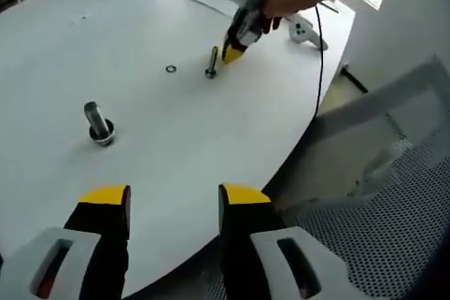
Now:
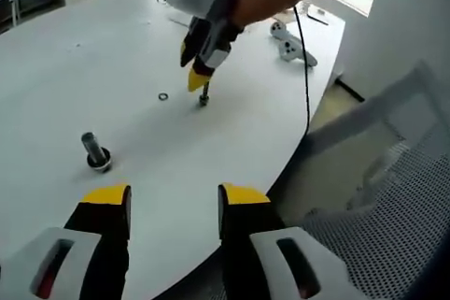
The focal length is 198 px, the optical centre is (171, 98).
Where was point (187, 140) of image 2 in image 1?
[194, 114]
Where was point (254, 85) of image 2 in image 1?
[263, 63]
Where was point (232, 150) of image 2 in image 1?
[239, 127]
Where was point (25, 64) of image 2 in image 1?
[29, 38]
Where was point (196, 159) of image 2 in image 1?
[203, 134]
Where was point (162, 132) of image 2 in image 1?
[169, 105]
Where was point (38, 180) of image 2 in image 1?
[38, 154]
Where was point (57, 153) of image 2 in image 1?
[58, 126]
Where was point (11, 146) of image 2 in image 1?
[12, 120]
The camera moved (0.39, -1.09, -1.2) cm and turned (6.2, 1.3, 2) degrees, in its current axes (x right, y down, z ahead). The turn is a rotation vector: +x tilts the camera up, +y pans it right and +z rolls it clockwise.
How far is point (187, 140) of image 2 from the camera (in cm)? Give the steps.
In image 1: (194, 114)
Lens distortion: small
Corrected for the turn = (194, 114) rotated by (-6.2, -1.3, -2) degrees = (191, 135)
Parallax in y = 135 - 140 = -5 px, too small to triangulate
Depth: about 31.0 cm
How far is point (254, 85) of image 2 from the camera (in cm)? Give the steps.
In image 1: (263, 63)
Lens distortion: too large to triangulate
Depth: about 41.7 cm
